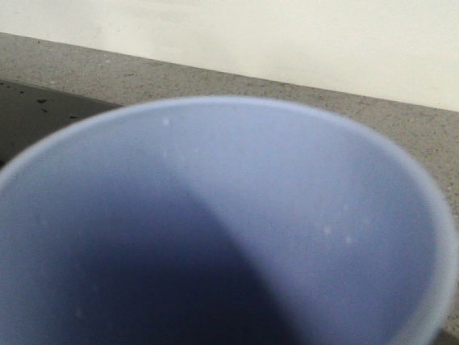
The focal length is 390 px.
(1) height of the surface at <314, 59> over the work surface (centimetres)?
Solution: 2.5 cm
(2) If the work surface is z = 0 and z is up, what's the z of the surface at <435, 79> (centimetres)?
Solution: 2.5 cm
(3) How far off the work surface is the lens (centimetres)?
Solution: 17.9 cm
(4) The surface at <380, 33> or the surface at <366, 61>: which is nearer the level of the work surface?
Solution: the surface at <366, 61>
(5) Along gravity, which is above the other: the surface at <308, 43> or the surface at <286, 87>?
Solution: the surface at <308, 43>
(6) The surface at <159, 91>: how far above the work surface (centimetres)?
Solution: 0.0 cm
